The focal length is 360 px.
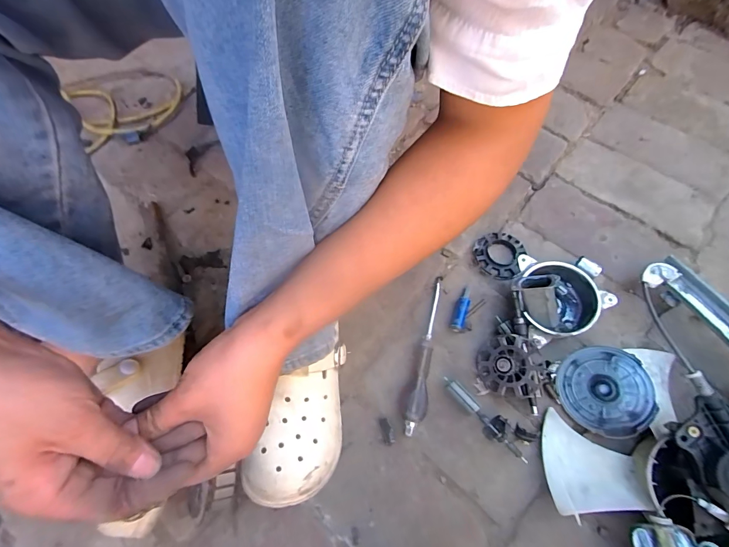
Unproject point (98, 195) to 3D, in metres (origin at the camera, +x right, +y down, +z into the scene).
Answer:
(-0.222, -0.065, 0.301)

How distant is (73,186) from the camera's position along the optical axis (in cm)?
28.0

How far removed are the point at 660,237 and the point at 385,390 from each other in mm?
488

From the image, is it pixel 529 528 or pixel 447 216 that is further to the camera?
pixel 529 528

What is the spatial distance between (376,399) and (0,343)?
13.92 inches

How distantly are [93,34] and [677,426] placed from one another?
63.6 centimetres

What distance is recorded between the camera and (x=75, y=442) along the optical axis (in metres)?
0.203

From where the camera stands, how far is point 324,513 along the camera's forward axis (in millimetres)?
404

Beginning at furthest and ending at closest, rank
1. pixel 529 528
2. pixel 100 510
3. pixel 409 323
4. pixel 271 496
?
pixel 409 323 → pixel 529 528 → pixel 271 496 → pixel 100 510

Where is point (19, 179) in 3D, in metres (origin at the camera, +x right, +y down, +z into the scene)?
(-0.237, -0.065, 0.248)

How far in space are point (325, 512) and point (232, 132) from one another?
40.2 centimetres

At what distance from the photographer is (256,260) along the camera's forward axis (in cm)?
21.8

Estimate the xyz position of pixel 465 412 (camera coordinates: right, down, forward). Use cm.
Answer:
(12.5, 17.1, 44.4)

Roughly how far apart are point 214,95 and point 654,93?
34.31 inches

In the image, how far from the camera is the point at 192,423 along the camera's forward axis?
9.39 inches

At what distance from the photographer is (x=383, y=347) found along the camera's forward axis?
49.6 cm

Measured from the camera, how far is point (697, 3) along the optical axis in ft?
2.513

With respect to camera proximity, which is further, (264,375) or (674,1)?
(674,1)

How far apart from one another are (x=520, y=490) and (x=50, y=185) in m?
0.534

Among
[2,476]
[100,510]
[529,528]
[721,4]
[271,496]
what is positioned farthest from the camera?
[721,4]

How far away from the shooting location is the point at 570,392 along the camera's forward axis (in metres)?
0.450

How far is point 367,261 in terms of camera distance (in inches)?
9.55

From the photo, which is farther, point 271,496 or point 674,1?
point 674,1
